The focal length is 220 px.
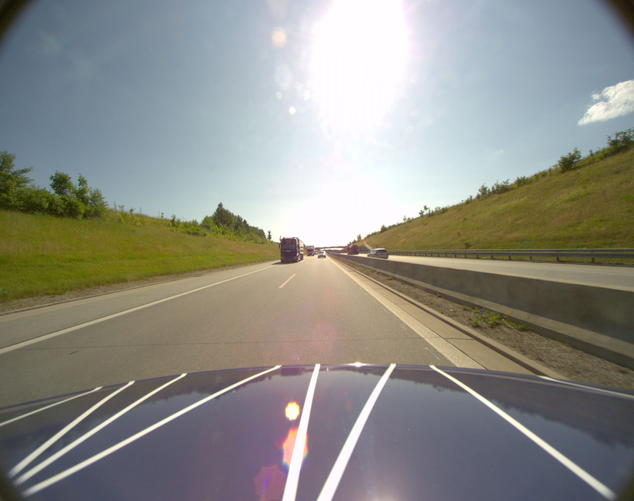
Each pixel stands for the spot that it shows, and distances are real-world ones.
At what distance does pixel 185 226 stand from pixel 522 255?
46634 millimetres

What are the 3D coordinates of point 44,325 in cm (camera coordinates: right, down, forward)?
(-695, 185, 565)

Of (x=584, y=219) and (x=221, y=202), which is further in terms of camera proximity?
(x=221, y=202)

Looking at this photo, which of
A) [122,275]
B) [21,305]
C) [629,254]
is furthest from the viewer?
[629,254]

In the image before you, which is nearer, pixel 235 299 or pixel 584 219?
pixel 235 299

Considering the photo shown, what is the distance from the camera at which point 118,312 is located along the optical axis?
6.85 metres

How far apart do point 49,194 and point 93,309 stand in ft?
62.1

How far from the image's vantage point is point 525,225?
2604 cm

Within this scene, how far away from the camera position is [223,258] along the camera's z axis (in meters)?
29.6

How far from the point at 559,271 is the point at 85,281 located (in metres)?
23.8

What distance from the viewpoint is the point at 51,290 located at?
9.32 meters

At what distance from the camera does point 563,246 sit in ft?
59.6

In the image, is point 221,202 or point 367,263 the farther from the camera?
point 221,202

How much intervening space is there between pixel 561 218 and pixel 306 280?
27433 mm

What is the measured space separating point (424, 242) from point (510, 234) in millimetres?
21740

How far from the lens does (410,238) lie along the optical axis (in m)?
61.3

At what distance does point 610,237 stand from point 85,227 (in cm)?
3975

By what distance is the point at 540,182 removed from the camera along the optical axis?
41180 millimetres

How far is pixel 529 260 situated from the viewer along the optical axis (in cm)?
1800

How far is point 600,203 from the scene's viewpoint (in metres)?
21.1

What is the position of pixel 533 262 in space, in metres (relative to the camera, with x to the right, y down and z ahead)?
(16.78, 0.73, 17.33)

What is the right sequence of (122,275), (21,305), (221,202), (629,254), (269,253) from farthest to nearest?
(221,202), (269,253), (629,254), (122,275), (21,305)

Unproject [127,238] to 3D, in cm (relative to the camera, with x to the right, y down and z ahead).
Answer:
(-1683, -129, 1961)
